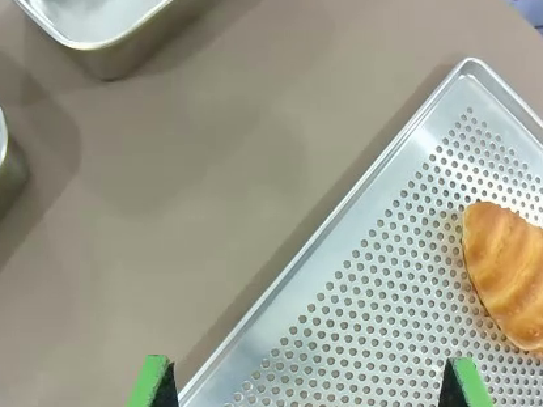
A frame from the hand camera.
[request] What's the range from the camera to pixel (x=21, y=313)?
[reply] Approximately 24.3 centimeters
[request] dist pixel (x=522, y=274) to pixel (x=266, y=234)?
[reply] Approximately 15.0 centimeters
[request] Could you tell me how far apart pixel (x=122, y=98) and pixel (x=292, y=393) really are?
[reply] Approximately 19.8 centimeters
[request] Which is at less depth: pixel (x=522, y=274) or pixel (x=505, y=147)?
[reply] Pixel (x=522, y=274)
[request] At what distance from the camera does pixel (x=122, y=98) appear?
[reply] Approximately 27.3 centimeters
